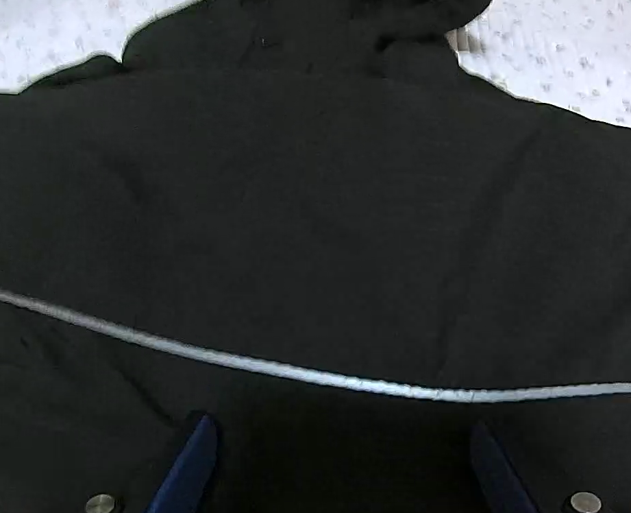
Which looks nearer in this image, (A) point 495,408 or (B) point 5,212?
(A) point 495,408

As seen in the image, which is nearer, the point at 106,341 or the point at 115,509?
the point at 115,509

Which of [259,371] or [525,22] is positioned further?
[525,22]

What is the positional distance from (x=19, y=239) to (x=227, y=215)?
4.29 inches

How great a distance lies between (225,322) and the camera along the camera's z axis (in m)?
0.144

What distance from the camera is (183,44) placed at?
273mm

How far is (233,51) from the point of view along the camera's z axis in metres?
0.271

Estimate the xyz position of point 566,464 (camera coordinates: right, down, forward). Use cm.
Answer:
(8.1, 6.4, 10.9)

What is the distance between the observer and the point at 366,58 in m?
0.262

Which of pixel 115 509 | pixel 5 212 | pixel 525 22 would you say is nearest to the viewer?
pixel 115 509

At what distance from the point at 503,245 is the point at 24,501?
0.197 meters

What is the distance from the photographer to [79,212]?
0.176 meters

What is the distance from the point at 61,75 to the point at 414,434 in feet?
1.070

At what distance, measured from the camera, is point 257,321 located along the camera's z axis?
0.470 ft

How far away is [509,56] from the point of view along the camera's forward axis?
33.8 centimetres

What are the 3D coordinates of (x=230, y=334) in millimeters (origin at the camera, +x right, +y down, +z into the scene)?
(-29, 26, 141)

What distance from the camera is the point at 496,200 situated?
16.0 cm

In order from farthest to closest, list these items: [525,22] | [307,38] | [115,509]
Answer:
[525,22], [307,38], [115,509]

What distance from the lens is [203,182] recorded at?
175 millimetres

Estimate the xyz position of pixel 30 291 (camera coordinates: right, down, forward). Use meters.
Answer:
(-0.124, 0.009, 0.158)

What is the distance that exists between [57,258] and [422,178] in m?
0.158

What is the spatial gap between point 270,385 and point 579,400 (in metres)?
0.104

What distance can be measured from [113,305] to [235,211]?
0.194 feet
